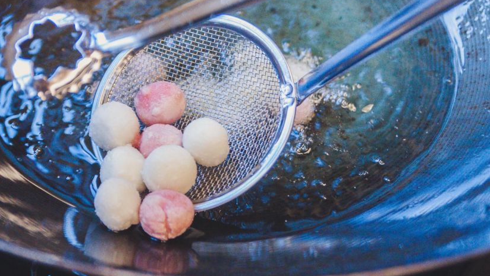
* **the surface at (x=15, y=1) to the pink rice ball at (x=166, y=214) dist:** 6.6 inches
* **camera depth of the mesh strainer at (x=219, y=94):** 17.0 inches
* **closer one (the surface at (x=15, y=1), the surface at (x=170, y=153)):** The surface at (x=170, y=153)
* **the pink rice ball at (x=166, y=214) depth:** 14.6 inches
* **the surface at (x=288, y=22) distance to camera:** 18.2 inches
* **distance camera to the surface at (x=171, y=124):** 16.3 inches
